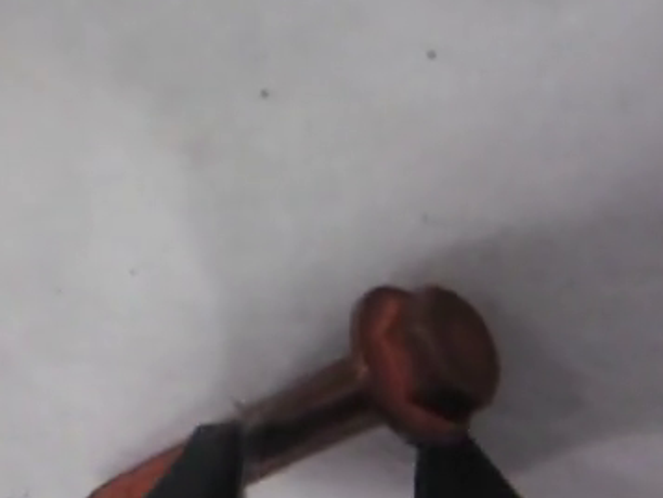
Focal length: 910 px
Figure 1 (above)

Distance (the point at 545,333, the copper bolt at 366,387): 2.3 centimeters
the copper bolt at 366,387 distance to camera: 11.1 centimeters
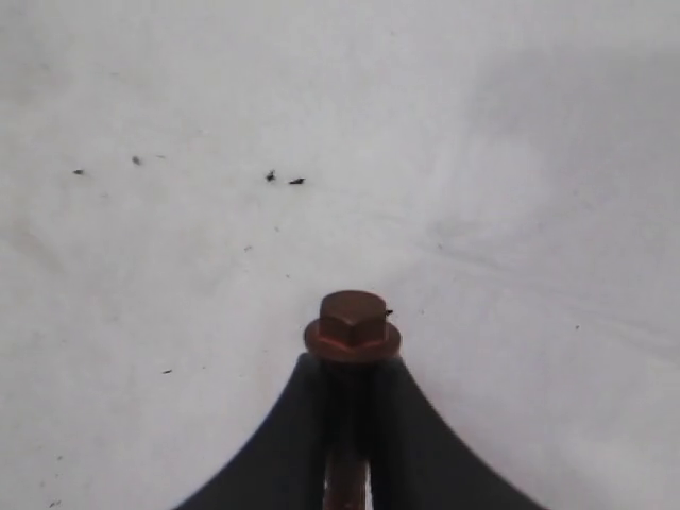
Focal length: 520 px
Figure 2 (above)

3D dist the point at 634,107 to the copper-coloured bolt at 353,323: 14.9 centimeters
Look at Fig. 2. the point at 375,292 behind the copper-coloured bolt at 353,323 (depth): 9.3 centimeters
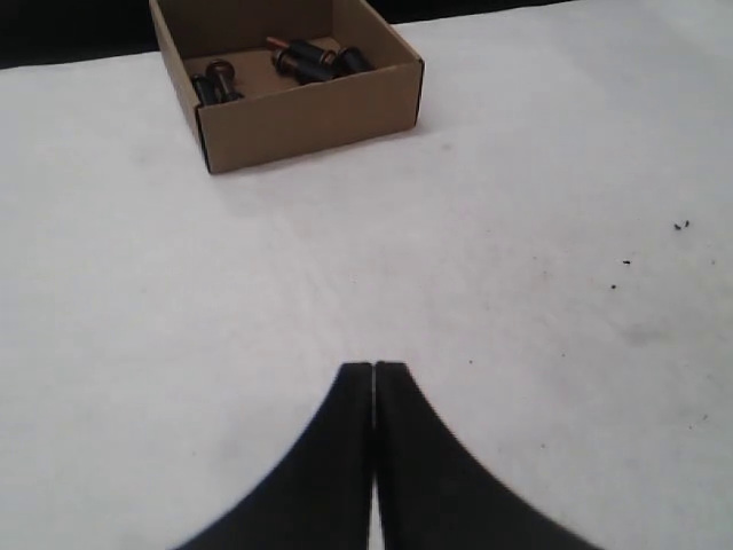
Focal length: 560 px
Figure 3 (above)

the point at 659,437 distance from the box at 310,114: 25.5 centimeters
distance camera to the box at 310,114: 35.3 centimeters
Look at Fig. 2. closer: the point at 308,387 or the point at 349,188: The point at 308,387
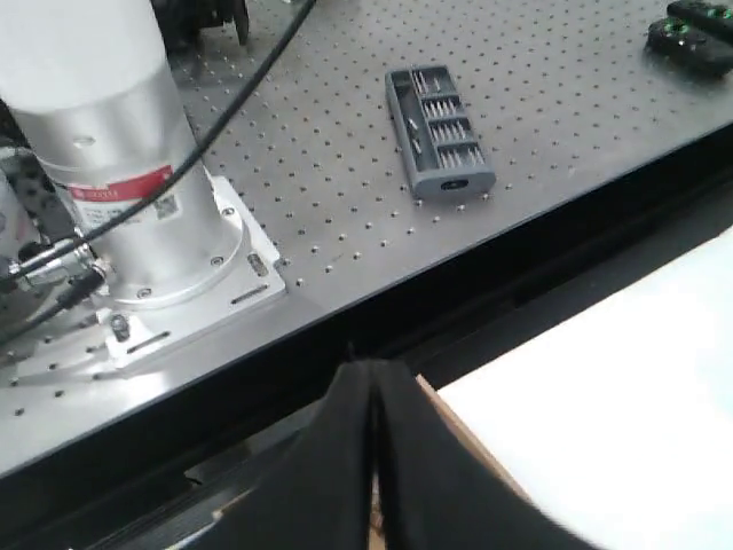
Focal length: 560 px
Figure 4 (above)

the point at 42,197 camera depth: 48.1 centimeters
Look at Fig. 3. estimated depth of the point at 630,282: 30.8 centimeters
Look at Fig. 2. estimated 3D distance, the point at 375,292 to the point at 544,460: 8.7 centimeters
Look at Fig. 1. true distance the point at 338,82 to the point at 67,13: 3.4 centimeters
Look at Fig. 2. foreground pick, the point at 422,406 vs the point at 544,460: The point at 422,406
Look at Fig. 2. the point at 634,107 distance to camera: 18.6 centimeters
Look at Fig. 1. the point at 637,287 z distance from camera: 10.7 centimeters
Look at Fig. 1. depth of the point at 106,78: 11.2 centimeters
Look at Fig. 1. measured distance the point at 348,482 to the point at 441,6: 6.9 centimeters
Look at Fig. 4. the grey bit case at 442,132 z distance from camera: 51.9 centimeters
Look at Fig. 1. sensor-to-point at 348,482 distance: 13.1 centimeters
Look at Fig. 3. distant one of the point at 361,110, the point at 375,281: The point at 361,110
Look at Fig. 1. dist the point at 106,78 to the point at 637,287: 6.8 centimeters
